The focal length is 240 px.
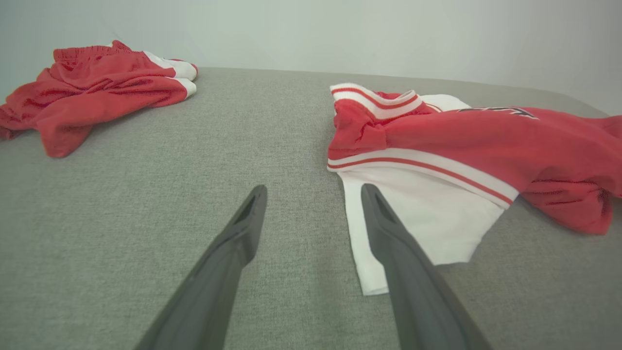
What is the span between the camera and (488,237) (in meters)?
0.177

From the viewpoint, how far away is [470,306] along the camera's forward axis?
0.478 feet

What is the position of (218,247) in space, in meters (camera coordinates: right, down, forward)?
(-0.031, 0.020, 0.075)

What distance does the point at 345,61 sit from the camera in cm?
57.4

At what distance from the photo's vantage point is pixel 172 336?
52 mm

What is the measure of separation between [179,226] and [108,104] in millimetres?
164

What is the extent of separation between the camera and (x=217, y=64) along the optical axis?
0.538 m

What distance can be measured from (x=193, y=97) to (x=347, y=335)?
296 millimetres

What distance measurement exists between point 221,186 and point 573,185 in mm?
278

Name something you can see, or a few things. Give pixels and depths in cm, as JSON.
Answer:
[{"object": "shorts", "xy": [97, 92], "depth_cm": 22.2}]

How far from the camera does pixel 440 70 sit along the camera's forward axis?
24.27 inches

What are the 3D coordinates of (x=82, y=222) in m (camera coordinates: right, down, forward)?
(-0.161, 0.026, 0.154)

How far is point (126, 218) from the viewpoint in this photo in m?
0.160

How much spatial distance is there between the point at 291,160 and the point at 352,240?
9.1 centimetres

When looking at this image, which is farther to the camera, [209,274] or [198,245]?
[198,245]

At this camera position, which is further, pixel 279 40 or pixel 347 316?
pixel 279 40

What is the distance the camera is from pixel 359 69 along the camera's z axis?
1.933 feet

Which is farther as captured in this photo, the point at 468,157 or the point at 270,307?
the point at 468,157
